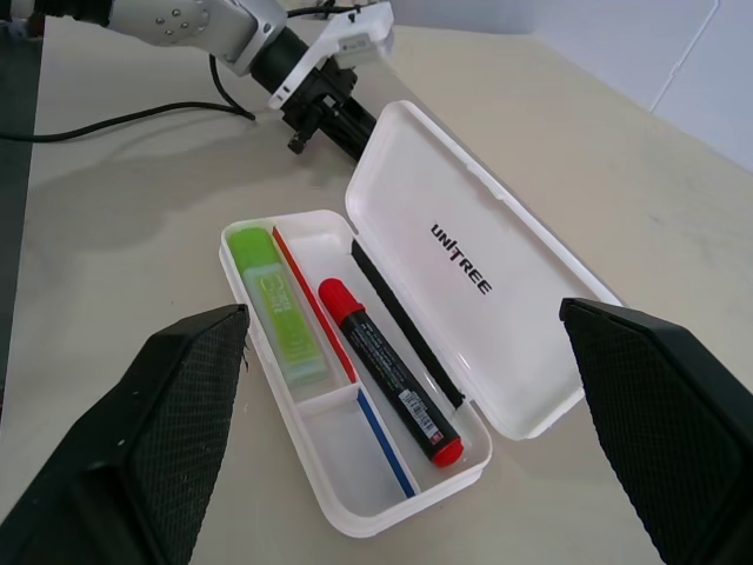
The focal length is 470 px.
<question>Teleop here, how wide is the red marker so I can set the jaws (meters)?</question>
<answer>0.017 metres</answer>
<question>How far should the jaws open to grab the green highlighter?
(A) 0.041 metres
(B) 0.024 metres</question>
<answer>B</answer>
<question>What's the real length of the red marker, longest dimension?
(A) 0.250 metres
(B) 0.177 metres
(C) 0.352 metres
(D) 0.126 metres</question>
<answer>D</answer>
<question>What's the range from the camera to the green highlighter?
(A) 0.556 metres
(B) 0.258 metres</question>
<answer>B</answer>
